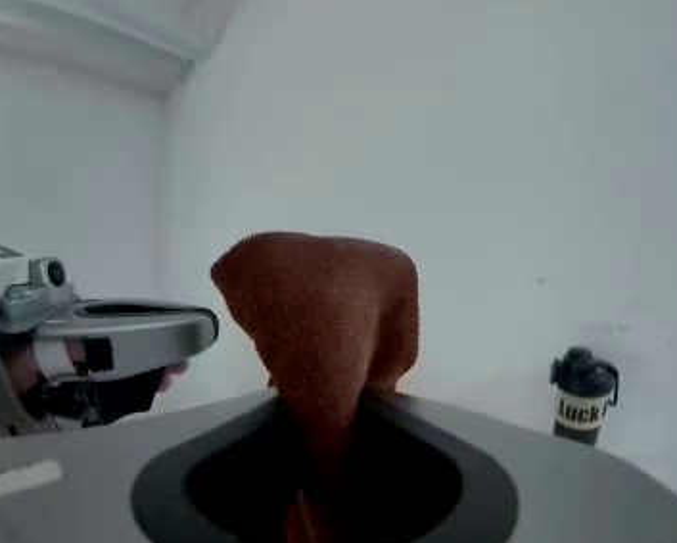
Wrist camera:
| the black cup located at column 585, row 396 range from camera | 32.1 cm. |
| distance camera to point column 403, row 294 | 11.3 cm. |
| point column 186, row 175 ↔ the black cup located at column 585, row 396 distance | 134.7 cm. |
| point column 186, row 430 depth (from camera) | 6.7 cm. |
| nearest to cam (point column 511, row 187|point column 186, row 175) | Point column 511, row 187. |
